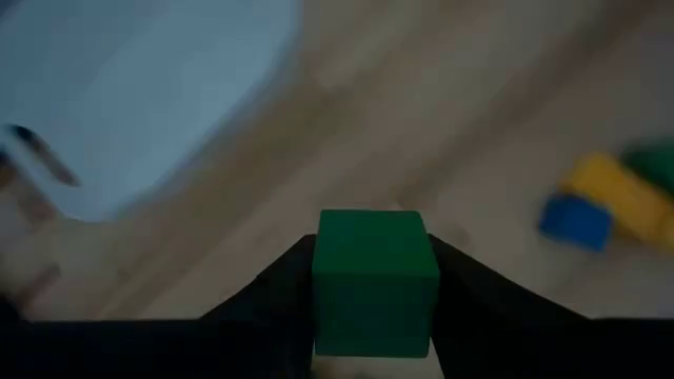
Were the wrist camera rolled upside down about its lens axis, would the blue cube at (576, 221) show up to the left or right of the green block at (375, 273)?
[A] left
[B] right
Answer: A
If the image were flipped only top to bottom, which side of the blue cube at (576, 221) would the green block at (375, 273) be on, right or left?
[A] right
[B] left
Answer: B
